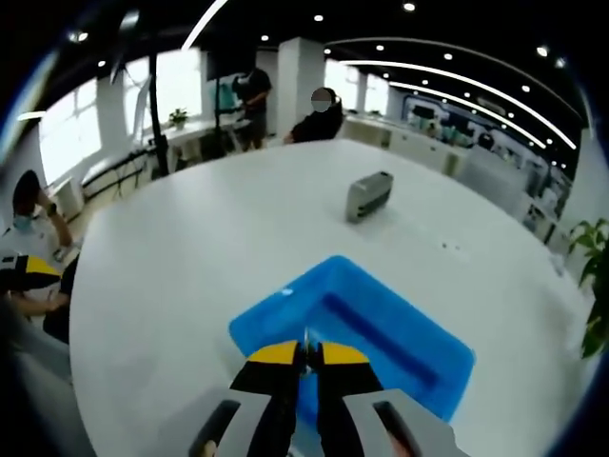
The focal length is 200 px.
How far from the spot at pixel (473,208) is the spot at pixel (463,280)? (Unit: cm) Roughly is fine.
It comes to 37 centimetres.
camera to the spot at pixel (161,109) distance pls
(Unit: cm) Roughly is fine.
It's about 235 centimetres away.
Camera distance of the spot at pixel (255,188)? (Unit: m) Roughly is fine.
Roughly 0.42 metres.
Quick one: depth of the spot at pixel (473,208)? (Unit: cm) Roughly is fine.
It's about 45 centimetres away.
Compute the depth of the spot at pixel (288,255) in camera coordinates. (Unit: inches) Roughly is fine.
Approximately 10 inches.
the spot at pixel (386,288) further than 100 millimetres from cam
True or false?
true
